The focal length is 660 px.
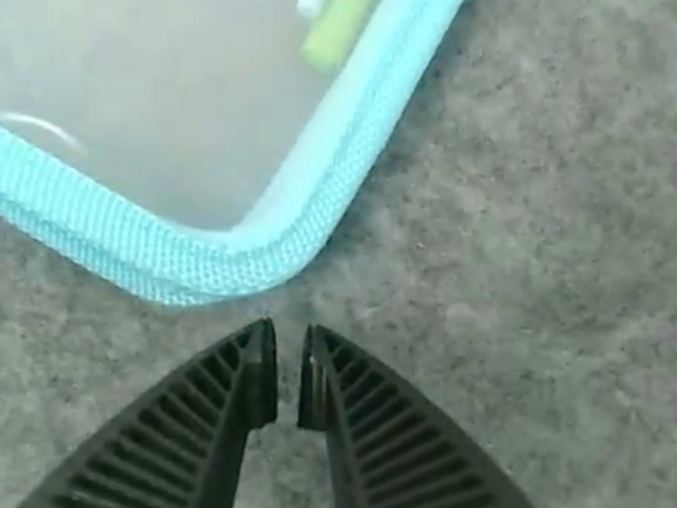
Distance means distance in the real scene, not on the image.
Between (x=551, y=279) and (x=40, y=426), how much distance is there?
4.38 inches

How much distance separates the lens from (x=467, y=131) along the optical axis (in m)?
0.151

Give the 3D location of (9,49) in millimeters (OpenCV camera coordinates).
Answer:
(-71, -44, 143)

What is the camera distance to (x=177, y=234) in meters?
0.122

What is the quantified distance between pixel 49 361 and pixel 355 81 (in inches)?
3.37

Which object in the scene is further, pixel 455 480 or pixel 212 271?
pixel 212 271

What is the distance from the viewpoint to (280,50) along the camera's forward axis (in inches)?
5.87

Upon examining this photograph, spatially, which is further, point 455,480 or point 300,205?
point 300,205

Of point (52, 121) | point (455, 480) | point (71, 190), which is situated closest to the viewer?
point (455, 480)

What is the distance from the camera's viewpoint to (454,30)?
154 millimetres

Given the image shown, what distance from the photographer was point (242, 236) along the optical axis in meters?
0.127

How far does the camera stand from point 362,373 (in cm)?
11.5

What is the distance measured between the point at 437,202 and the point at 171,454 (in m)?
0.081

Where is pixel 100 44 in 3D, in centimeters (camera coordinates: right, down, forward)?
(-5.2, -4.6, 14.5)

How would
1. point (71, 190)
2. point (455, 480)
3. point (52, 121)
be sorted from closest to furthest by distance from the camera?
1. point (455, 480)
2. point (71, 190)
3. point (52, 121)

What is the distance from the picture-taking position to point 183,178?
14.3 centimetres

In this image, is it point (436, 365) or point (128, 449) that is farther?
point (436, 365)

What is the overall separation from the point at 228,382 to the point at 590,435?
81 mm

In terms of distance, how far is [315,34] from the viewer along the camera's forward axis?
5.91 inches

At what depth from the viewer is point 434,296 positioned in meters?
0.145

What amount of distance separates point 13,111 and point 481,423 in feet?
0.393

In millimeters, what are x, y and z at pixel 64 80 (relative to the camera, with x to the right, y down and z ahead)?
(-60, -38, 143)

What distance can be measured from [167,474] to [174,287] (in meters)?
0.045
